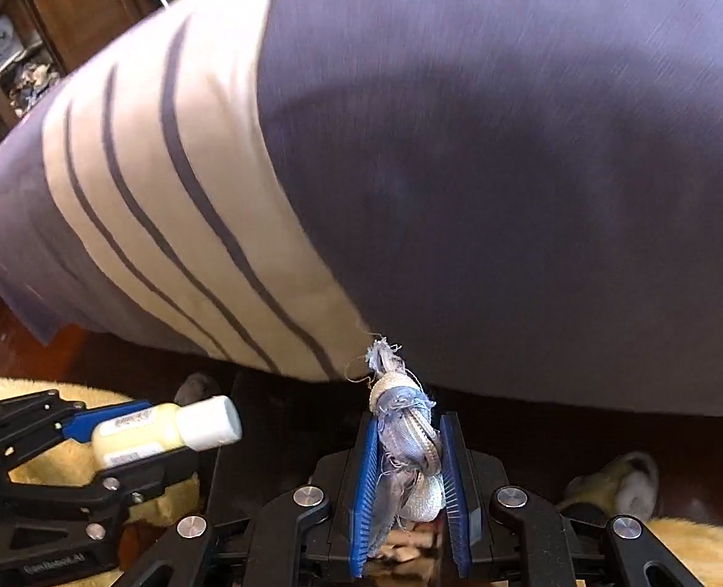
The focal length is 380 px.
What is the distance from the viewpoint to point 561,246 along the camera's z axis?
0.390 ft

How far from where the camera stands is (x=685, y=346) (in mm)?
137

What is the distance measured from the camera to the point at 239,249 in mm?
177

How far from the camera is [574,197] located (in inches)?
4.04

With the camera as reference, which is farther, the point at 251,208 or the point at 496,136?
the point at 251,208

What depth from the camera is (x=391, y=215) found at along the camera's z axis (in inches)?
5.25

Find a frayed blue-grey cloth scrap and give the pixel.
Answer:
(406, 457)

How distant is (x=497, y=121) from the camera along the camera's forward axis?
0.317 ft

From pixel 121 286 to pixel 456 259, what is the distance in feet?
0.828

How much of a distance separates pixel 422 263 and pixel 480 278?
0.024 meters

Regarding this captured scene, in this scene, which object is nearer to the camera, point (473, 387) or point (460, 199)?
point (460, 199)

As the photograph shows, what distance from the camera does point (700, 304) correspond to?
112 mm

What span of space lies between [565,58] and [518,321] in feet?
0.382

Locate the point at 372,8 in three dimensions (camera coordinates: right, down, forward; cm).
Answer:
(0.0, -9.1, 9.7)

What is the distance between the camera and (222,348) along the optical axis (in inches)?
12.18

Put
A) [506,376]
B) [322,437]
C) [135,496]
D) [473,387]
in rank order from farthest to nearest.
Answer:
[322,437] → [473,387] → [506,376] → [135,496]

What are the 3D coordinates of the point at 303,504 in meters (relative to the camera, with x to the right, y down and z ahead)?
(-0.013, 0.042, 0.068)

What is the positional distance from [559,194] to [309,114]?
0.083 metres
